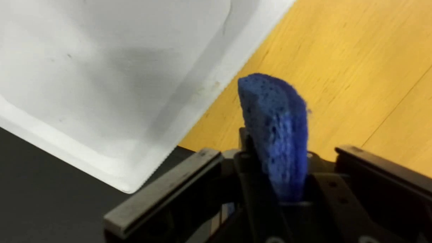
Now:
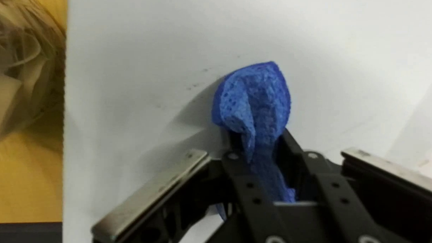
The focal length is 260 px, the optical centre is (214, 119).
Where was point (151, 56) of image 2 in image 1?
out of view
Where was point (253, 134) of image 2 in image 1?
moved
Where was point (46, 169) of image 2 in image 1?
out of view
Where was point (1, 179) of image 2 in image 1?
out of view
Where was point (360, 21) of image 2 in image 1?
out of view
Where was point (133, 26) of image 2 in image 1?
out of view
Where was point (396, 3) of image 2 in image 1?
out of view
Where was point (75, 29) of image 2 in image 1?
out of view
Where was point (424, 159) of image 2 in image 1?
[207, 85]
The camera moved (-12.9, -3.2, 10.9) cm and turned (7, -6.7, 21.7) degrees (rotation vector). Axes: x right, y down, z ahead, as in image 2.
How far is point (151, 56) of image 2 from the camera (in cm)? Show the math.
Same point in image 1: out of view, so can't triangulate
Depth ~ 16.1 cm
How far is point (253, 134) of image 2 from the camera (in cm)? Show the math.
Same point in image 1: it moved, so can't triangulate
Depth ~ 14.7 cm
